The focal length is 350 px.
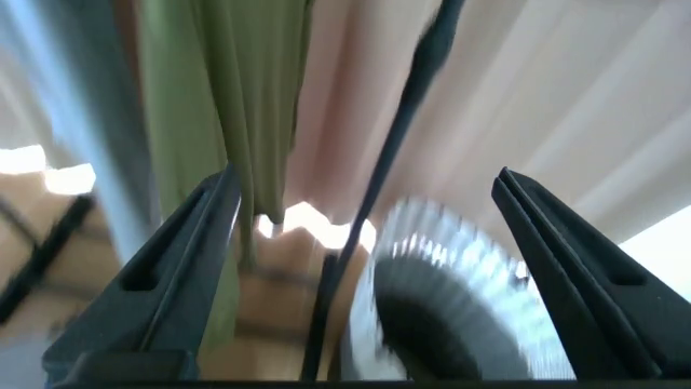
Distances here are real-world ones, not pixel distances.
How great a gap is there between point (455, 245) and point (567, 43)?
1.402 feet

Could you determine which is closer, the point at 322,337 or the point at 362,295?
the point at 362,295

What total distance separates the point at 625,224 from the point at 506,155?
1.386 feet

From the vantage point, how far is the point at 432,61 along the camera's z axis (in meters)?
0.358

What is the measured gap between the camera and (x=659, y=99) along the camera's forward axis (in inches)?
27.23

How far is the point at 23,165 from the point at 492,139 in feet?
4.208

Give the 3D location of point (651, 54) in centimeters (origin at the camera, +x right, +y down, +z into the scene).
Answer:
(54.5, -25.1, 61.8)

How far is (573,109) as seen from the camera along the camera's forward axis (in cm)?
72.4

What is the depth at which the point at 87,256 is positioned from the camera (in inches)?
36.85

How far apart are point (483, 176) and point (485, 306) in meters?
0.331

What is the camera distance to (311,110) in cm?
78.4

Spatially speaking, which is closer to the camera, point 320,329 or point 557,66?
point 557,66

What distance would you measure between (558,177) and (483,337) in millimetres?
449

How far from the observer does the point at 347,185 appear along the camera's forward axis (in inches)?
38.65

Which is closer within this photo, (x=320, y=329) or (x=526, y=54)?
(x=526, y=54)

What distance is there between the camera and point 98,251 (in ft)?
3.115

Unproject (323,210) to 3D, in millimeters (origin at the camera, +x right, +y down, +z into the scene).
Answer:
(-64, 43, 1093)

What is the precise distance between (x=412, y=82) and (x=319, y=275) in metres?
0.741

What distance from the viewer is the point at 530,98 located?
2.335 feet

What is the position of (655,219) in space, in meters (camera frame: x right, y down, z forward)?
(0.767, 0.058, 0.857)

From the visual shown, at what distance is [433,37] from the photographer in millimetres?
341
